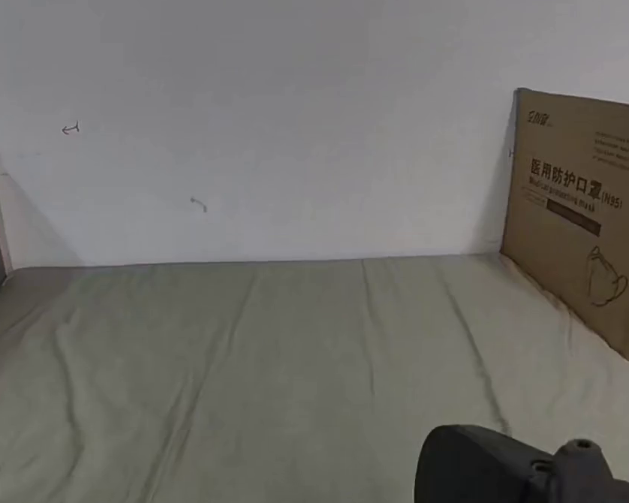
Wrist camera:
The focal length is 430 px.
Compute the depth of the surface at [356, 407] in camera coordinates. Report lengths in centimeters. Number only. 64.9
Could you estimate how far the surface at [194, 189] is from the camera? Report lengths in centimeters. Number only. 107.1
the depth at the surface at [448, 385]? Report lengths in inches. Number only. 27.8
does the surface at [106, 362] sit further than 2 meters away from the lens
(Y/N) N
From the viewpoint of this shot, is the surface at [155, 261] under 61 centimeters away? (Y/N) N
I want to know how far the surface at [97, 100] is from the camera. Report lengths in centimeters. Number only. 93.7
